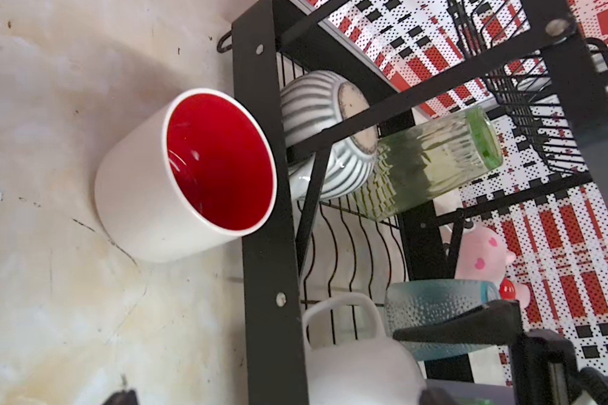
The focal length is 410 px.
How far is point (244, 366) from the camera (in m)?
0.301
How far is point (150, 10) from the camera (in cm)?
33.7
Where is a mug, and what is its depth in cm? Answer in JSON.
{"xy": [166, 218], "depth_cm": 21.4}
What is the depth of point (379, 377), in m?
0.255
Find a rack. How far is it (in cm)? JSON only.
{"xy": [571, 98], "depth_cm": 18.9}
